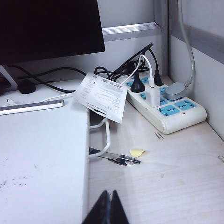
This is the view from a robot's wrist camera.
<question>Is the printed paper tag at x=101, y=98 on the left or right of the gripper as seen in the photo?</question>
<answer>For the printed paper tag at x=101, y=98, it's left.</answer>
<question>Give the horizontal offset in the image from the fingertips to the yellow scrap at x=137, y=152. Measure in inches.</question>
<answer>Just about 0.7 in right.</answer>
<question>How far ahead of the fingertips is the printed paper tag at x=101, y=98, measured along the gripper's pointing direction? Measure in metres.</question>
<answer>0.340 m in the pointing direction.</answer>
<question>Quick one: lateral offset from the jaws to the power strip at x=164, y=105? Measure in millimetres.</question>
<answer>77 mm right, roughly.</answer>
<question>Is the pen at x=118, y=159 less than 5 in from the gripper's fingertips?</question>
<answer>no</answer>
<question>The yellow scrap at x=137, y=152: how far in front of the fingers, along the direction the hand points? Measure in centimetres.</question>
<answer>Around 22.7 cm to go.</answer>
